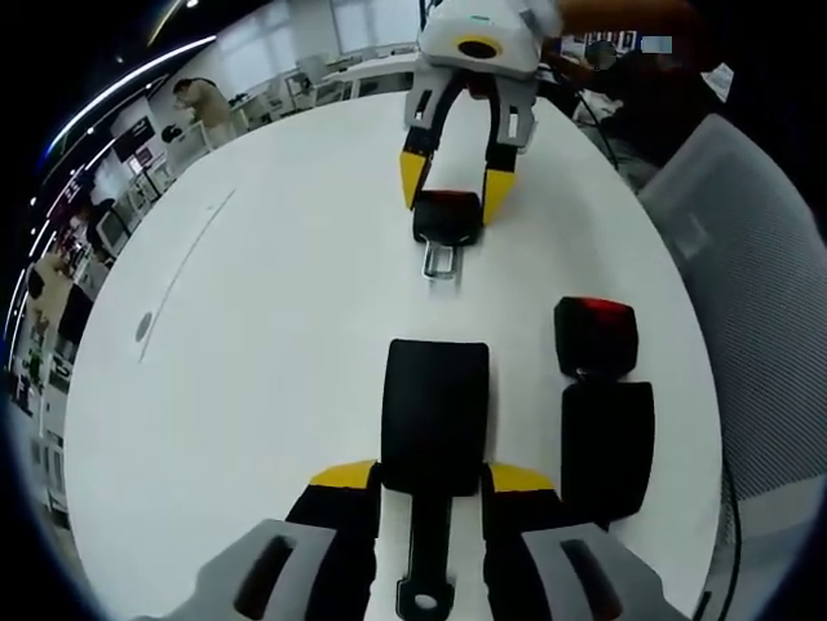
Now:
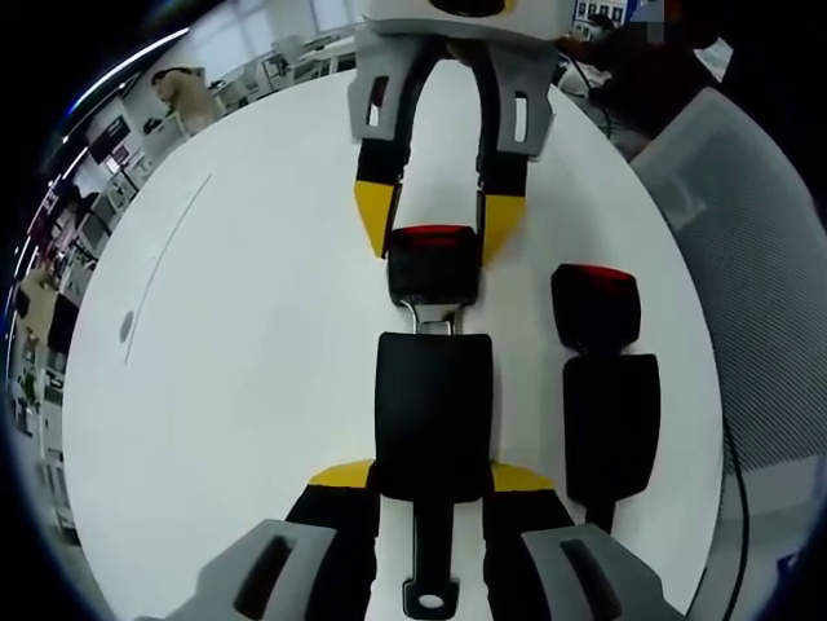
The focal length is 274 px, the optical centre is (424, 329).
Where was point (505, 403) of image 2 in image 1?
[506, 425]
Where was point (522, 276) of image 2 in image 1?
[528, 307]
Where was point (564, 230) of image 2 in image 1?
[570, 264]
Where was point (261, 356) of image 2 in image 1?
[278, 368]
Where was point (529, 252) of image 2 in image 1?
[535, 285]
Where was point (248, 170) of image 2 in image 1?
[272, 188]
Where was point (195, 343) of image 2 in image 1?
[213, 350]
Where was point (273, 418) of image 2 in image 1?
[285, 427]
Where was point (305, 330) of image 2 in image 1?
[321, 347]
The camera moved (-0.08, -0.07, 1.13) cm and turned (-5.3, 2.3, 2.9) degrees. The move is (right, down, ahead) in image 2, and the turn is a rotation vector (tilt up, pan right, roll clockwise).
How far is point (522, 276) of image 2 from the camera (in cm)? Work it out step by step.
In image 1: (528, 307)
Lens distortion: small
Without the rotation = (528, 307) rotated by (5.3, -2.3, -2.9) degrees = (515, 277)
Disparity in x = 515 − 522 = -7 px, too small to triangulate
Estimated depth ≈ 16.6 cm
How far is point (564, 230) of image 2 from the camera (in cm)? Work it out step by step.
In image 1: (570, 264)
Lens distortion: too large to triangulate
Estimated depth ≈ 17.9 cm
